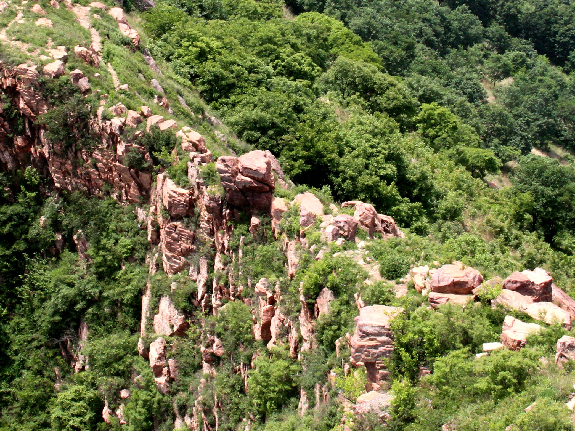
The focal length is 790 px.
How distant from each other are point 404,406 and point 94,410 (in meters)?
13.3

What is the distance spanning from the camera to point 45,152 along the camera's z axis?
31767 mm

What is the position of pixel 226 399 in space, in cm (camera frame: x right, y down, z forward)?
(-204, 598, 2706)

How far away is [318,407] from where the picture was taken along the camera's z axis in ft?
80.3

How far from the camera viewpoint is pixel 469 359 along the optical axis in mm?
21610

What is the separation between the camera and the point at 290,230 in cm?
2725

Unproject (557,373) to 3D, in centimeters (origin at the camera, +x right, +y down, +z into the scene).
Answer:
(686, 394, 2102)

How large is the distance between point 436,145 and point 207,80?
19.5 meters

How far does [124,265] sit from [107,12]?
14.1 meters

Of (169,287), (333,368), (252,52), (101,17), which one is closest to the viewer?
(333,368)

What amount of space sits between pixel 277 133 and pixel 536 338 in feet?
66.5

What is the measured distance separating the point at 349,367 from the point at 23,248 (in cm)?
1554

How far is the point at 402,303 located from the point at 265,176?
7.07 metres

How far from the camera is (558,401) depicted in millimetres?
19961

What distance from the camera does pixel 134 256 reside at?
31188 mm

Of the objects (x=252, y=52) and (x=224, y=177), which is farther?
(x=252, y=52)

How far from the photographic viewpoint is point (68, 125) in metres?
30.8

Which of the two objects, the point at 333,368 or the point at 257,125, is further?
the point at 257,125

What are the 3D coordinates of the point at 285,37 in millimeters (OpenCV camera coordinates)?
(-160, -13194, 57322)

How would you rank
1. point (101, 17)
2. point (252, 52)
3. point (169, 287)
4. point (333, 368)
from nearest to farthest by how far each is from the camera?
point (333, 368), point (169, 287), point (101, 17), point (252, 52)

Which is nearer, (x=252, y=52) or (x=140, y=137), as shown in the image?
(x=140, y=137)

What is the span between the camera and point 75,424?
1174 inches

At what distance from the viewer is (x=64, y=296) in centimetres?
3125
